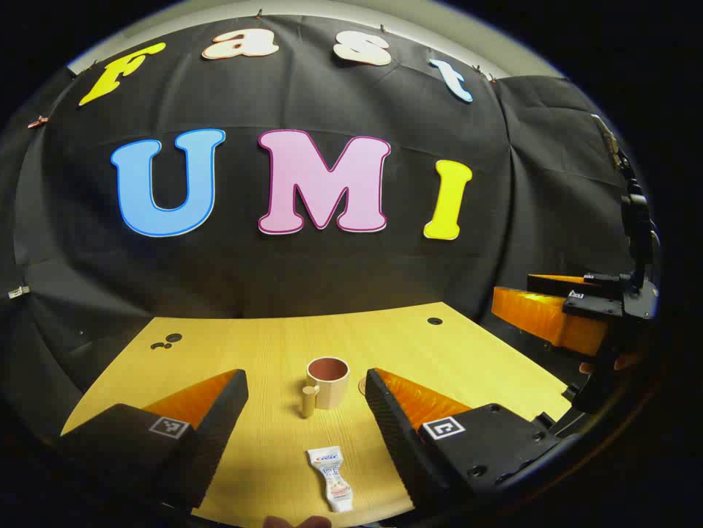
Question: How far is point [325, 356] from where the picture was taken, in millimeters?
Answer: ~550 millimeters.

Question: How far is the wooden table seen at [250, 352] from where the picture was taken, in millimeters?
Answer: ~524 millimeters.

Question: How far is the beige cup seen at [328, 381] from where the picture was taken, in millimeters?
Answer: ~339 millimeters.

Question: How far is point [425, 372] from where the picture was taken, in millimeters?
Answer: ~494 millimeters.

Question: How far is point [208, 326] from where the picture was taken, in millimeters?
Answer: ~606 millimeters.

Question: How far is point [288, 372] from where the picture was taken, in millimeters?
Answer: ~469 millimeters.

